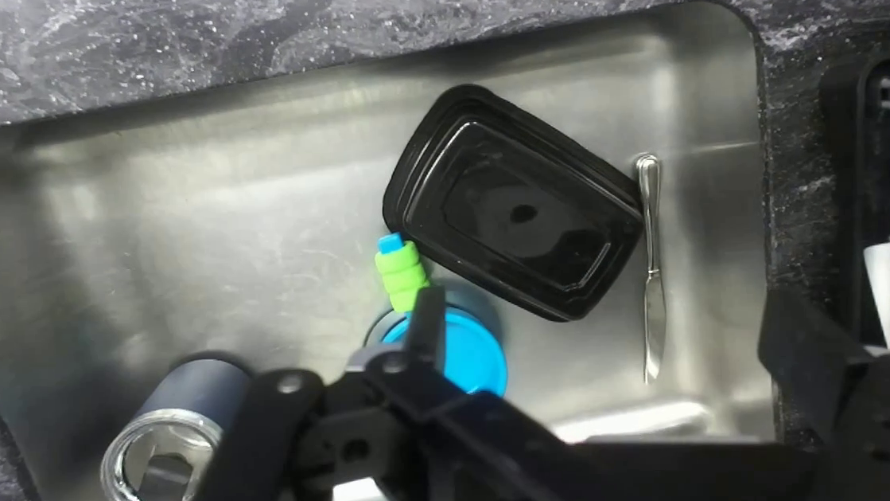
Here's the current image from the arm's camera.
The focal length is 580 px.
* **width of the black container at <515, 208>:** 5.7 inches.
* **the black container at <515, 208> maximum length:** 8.1 inches.
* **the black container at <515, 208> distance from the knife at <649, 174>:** 5.2 inches.
